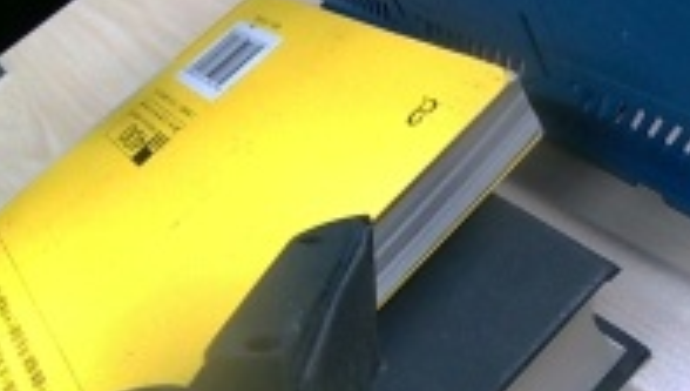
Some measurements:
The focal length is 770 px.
Depth to the spot at pixel [19, 336], please. In millimetres, please. -> 212 millimetres
Depth to the spot at pixel [311, 1], please. In millimetres, please. -> 390 millimetres
Depth to the spot at pixel [480, 86], please. In millimetres, please. -> 182 millimetres
Depth to the spot at pixel [660, 241], please. In millimetres, please. -> 195 millimetres
Depth to the spot at pixel [438, 191], please. In millimetres, please. -> 175 millimetres
Depth to the spot at pixel [494, 146], please. In millimetres, please. -> 179 millimetres
